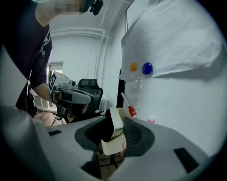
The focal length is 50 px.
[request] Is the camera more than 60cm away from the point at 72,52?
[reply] Yes.
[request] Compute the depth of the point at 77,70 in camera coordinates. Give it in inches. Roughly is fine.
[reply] Looking through the camera, the point at 77,70 is about 58in away.
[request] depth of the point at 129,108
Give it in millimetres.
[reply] The point at 129,108 lies at roughly 164mm from the camera.
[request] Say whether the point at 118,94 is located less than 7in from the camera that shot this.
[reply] No.
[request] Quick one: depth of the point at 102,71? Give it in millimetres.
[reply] Measured from the camera, the point at 102,71 is 1727mm away.
